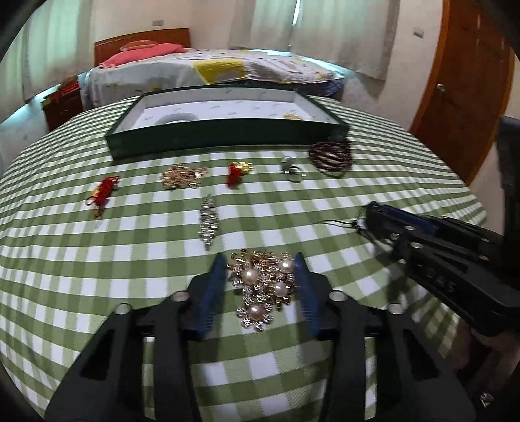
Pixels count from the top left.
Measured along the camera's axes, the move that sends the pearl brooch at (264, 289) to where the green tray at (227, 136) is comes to 4.1cm left, 13.3cm up and 10.8cm forward.
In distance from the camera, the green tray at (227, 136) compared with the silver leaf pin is farther.
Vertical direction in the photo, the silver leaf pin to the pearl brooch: down.
